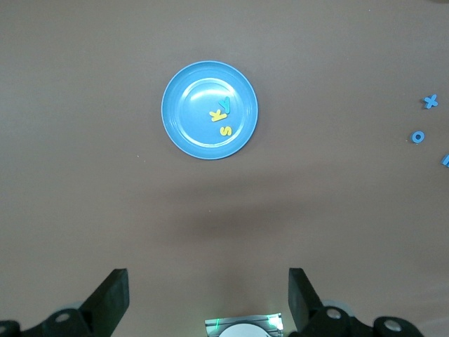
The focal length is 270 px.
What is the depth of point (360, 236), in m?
0.628
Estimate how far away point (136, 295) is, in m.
0.675
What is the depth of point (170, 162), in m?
0.601
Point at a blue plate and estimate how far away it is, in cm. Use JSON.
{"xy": [208, 87], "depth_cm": 56.1}
